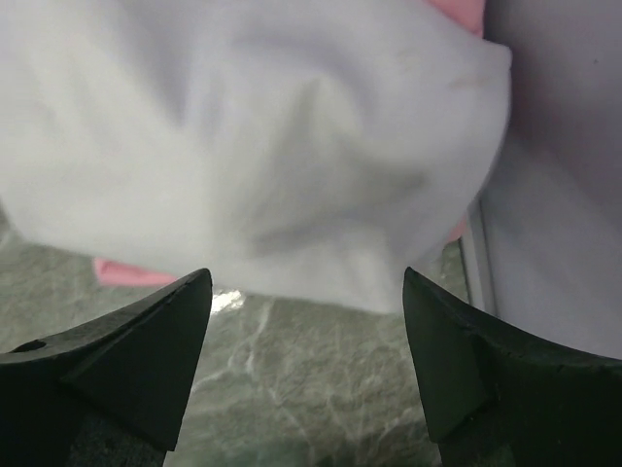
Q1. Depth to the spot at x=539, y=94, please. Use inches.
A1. It's 7.2 in away.

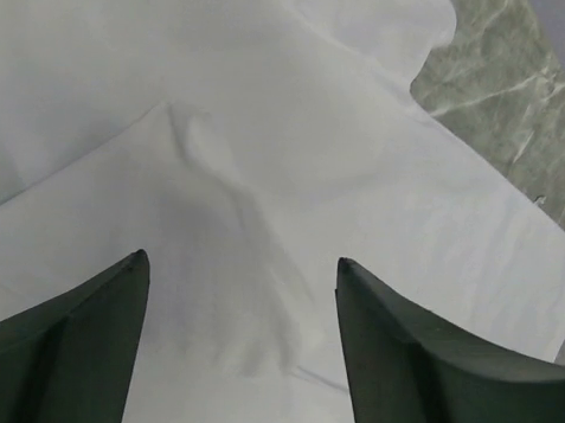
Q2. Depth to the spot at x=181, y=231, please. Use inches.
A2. It's 9.9 in away.

